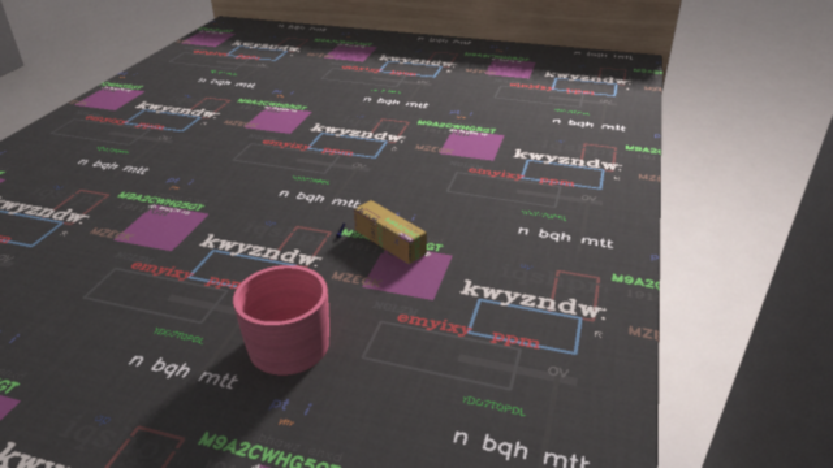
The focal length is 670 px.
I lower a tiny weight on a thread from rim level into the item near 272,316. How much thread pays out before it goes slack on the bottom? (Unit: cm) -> around 4.5 centimeters
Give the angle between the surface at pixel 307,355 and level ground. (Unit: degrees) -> around 85 deg
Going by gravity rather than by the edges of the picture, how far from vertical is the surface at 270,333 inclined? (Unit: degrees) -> around 1 deg
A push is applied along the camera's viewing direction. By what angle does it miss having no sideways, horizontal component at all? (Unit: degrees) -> around 55 deg
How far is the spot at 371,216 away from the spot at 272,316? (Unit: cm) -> around 12.9 centimeters
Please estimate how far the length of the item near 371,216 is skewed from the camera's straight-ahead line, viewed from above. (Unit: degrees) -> around 43 deg
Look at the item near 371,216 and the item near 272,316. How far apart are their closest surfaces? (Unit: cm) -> around 9.5 centimeters
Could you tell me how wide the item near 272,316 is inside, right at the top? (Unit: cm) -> around 5.6 centimeters
